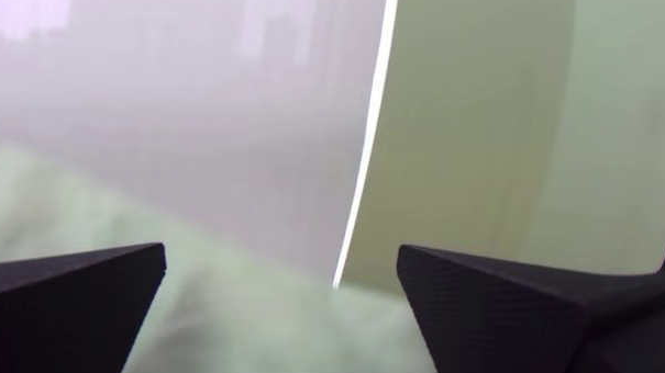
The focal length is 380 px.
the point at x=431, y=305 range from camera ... 0.09 metres.
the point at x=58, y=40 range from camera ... 0.32 metres.
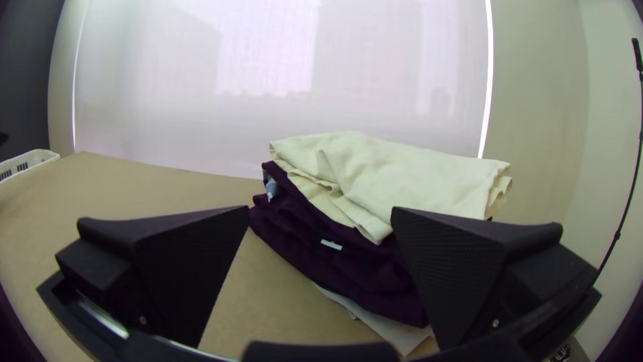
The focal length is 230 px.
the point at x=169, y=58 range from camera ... 0.61 metres.
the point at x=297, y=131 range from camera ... 0.67 metres.
